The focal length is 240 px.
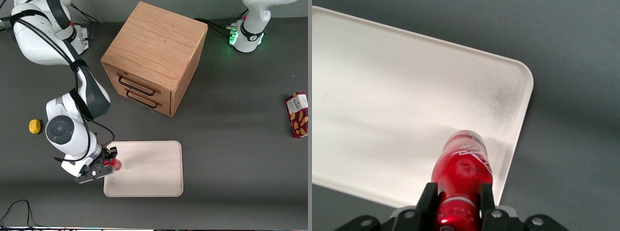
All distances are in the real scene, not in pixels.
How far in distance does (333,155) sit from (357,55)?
6.39 inches

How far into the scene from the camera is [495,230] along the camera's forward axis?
0.094 metres

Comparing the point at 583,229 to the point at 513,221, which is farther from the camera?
the point at 583,229

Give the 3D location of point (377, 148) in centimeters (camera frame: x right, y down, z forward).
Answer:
(-14.1, 5.3, 37.3)

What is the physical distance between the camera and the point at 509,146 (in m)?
0.362

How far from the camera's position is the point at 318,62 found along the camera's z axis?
1.210 ft

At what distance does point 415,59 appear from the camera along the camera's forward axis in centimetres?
36.2

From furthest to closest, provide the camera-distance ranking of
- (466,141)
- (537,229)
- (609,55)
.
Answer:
1. (609,55)
2. (466,141)
3. (537,229)

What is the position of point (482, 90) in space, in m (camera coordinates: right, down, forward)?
(0.025, -0.038, 0.361)

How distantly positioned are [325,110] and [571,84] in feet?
1.264

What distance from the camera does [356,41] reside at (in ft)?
1.195

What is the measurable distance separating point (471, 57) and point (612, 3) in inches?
8.88

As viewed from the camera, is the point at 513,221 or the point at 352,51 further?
the point at 352,51

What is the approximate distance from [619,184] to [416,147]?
0.323 meters

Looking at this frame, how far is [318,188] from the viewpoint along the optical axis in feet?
1.257

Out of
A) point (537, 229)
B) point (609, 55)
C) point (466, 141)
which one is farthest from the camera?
point (609, 55)

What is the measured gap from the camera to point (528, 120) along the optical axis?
1.184 feet

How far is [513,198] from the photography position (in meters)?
0.369

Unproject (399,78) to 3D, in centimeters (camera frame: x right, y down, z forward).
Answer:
(-10.3, -5.8, 36.5)

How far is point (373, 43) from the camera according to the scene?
36.3 cm

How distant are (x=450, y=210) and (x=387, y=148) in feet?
0.923

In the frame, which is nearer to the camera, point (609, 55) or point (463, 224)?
point (463, 224)

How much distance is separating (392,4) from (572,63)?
0.288m
